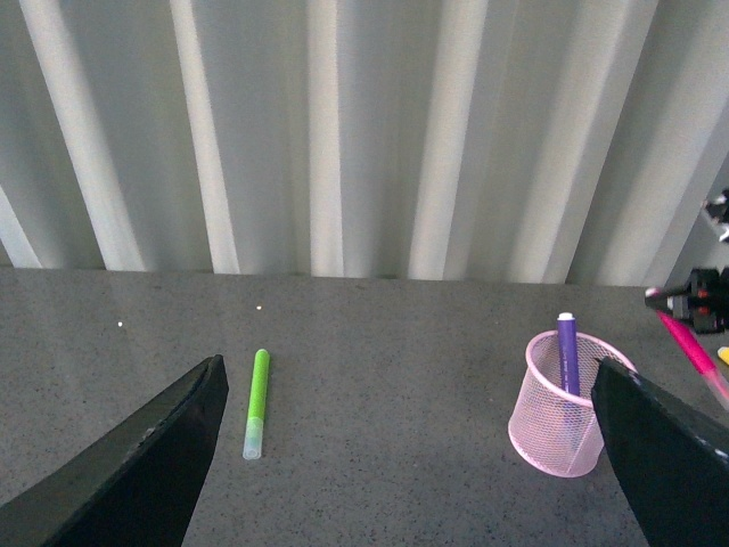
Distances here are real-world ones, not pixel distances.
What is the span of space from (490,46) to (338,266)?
336 millimetres

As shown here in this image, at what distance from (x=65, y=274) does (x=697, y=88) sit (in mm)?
865

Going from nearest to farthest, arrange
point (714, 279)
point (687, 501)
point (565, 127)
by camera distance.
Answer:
point (687, 501) → point (714, 279) → point (565, 127)

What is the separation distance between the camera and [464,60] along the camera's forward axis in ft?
1.667

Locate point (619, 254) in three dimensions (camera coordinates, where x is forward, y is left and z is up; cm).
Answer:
(67.8, -38.2, 3.8)

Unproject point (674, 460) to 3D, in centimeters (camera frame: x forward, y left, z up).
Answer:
(7.6, -5.3, -3.1)

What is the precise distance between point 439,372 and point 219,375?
0.433 meters

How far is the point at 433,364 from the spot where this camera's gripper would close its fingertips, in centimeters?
42.8

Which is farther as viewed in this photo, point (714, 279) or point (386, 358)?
point (386, 358)

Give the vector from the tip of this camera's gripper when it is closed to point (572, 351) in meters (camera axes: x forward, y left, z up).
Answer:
(0.294, -0.173, -0.041)

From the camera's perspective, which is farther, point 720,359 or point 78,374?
point 720,359

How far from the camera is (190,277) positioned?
656 millimetres

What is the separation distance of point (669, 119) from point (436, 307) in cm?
37.7

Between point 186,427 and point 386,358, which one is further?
point 386,358

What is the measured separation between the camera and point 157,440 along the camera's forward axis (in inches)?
2.83

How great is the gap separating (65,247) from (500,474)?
0.663m

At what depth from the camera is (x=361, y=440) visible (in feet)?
1.377

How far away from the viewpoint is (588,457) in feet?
1.263

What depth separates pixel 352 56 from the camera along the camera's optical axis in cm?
50.2

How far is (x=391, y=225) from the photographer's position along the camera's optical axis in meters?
0.661

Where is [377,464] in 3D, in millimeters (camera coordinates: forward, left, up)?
(399, -12, -162)

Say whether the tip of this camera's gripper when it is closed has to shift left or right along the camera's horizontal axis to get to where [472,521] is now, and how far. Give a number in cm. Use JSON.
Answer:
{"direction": "right", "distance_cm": 7.6}

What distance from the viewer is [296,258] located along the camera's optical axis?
71.1 cm

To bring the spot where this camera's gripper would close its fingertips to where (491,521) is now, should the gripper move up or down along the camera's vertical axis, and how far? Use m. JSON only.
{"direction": "down", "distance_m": 0.170}

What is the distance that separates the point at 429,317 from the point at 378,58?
1.050 feet

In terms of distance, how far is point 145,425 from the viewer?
0.244ft

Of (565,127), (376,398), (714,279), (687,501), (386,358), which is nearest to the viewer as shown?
(687,501)
